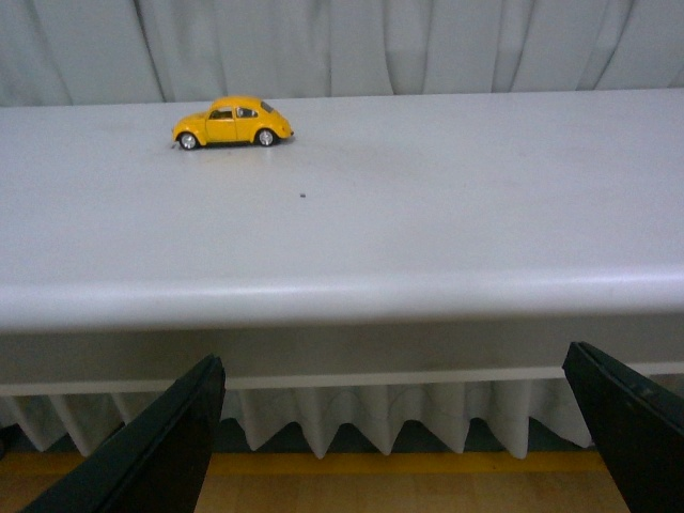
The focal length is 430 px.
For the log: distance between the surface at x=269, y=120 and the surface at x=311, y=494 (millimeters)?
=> About 767 mm
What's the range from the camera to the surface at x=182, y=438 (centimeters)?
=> About 8 cm
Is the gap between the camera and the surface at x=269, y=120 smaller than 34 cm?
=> No
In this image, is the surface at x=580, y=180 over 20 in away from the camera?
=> No
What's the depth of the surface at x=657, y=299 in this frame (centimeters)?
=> About 23 cm
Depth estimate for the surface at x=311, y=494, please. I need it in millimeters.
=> About 874 mm
